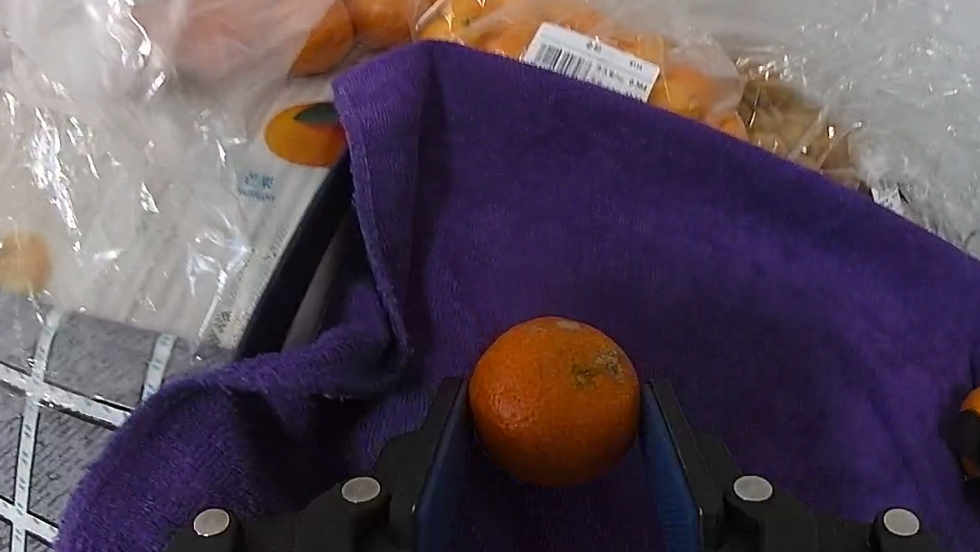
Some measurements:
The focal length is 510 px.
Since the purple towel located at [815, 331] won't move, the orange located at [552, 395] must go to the right in the image to meet it.
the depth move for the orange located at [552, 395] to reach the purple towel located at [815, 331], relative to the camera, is farther
